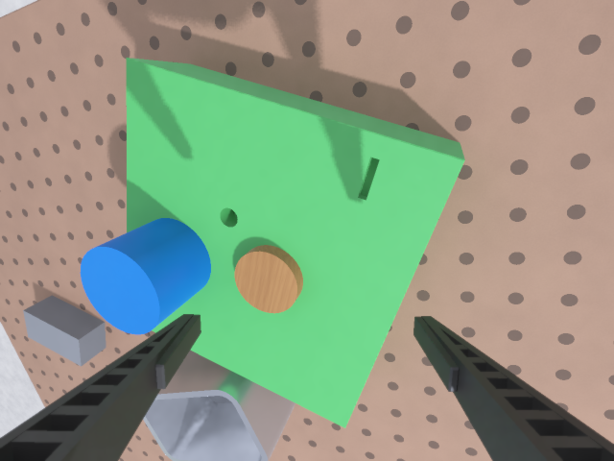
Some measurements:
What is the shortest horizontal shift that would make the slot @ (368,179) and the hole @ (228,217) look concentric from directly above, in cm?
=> 9
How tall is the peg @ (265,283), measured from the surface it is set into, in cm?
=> 1
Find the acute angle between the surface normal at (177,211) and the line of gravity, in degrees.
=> 0
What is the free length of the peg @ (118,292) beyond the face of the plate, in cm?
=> 5
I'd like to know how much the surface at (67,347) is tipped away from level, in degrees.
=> 0
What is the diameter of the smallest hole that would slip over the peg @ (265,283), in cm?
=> 4
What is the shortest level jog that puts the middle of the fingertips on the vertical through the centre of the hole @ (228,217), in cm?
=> 7
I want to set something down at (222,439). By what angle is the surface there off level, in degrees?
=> 90
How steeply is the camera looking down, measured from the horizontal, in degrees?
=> 61
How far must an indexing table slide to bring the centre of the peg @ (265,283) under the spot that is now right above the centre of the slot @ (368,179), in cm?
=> 8
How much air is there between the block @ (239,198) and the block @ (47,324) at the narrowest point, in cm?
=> 13
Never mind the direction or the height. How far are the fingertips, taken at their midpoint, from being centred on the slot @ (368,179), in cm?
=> 4
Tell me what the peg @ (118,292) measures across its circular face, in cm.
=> 5
